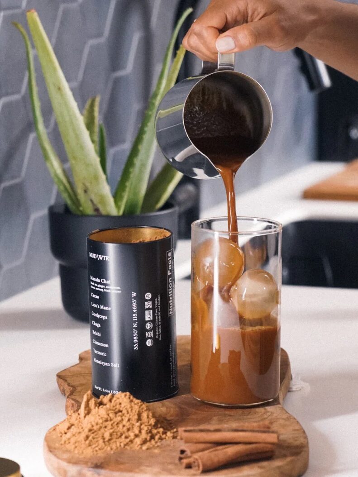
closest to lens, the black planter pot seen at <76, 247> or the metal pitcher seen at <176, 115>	The metal pitcher.
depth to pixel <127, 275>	93.8 centimetres.
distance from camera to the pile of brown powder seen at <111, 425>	87.4 centimetres.
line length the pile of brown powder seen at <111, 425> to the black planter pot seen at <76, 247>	36.9 centimetres.
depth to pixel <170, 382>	97.0 centimetres.
